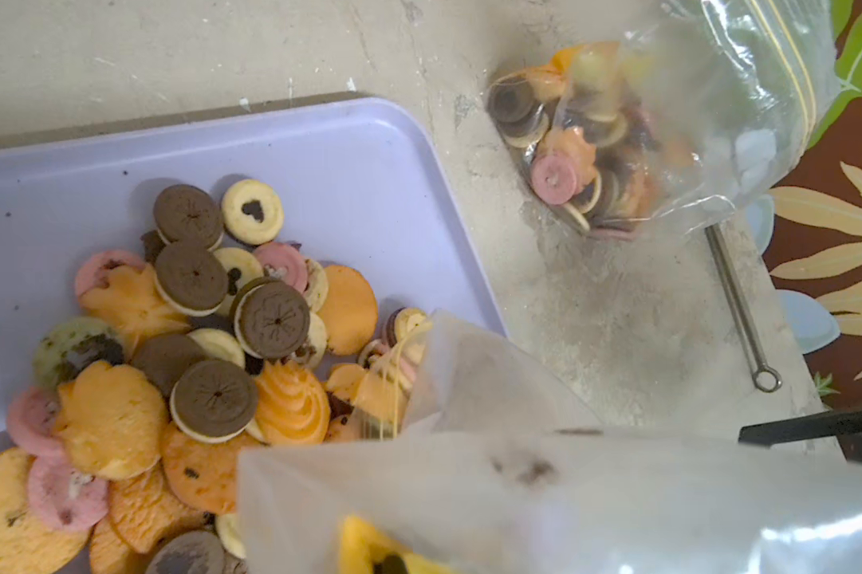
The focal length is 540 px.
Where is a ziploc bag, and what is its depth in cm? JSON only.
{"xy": [659, 123], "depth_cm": 32.6}
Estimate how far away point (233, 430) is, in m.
0.197
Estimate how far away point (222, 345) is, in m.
0.220
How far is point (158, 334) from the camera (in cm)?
21.0
